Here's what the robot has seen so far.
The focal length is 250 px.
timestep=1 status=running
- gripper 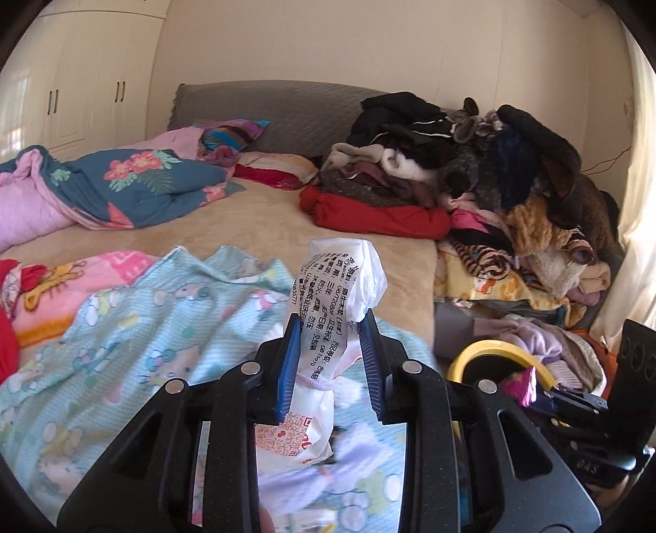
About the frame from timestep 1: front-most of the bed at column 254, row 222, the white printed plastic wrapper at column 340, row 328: white printed plastic wrapper
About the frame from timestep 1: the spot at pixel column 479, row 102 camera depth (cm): 117
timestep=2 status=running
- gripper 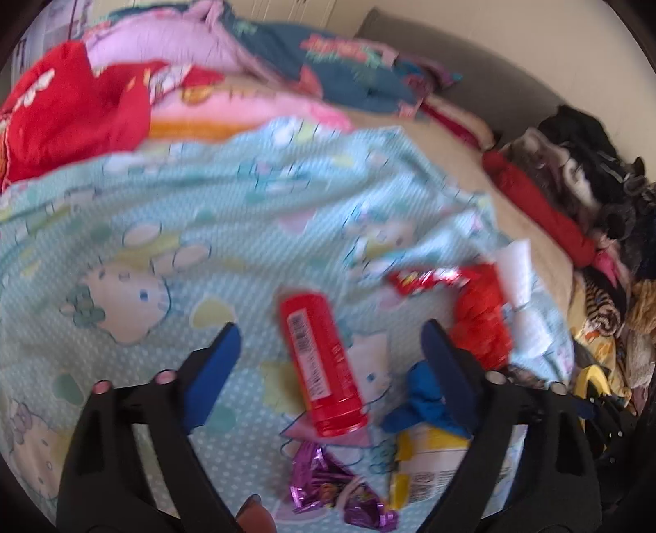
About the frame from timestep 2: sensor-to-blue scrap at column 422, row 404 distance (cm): 14
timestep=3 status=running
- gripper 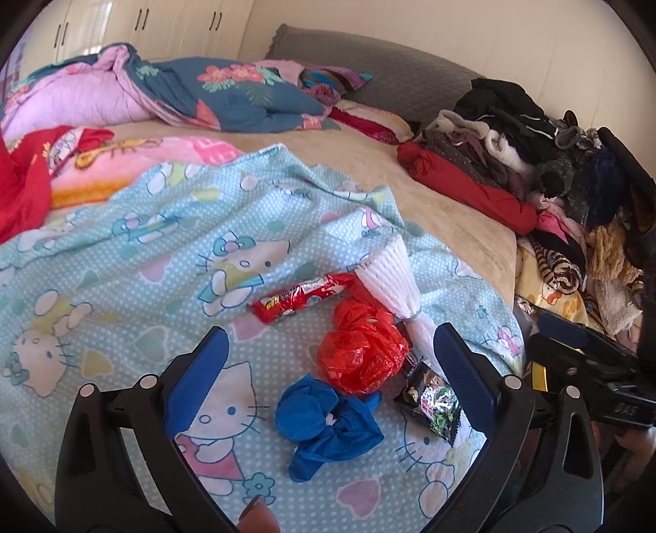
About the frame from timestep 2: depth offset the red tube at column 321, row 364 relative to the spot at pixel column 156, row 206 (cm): -5
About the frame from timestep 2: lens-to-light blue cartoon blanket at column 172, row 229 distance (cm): 19
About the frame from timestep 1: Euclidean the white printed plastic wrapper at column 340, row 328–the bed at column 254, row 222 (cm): 72
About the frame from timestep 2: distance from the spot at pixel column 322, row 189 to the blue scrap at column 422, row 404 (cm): 23
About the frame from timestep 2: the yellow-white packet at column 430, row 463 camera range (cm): 11
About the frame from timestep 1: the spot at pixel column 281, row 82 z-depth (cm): 139
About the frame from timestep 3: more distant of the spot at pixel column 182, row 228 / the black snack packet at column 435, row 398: spot at pixel column 182, row 228
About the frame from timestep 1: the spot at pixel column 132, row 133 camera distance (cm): 186
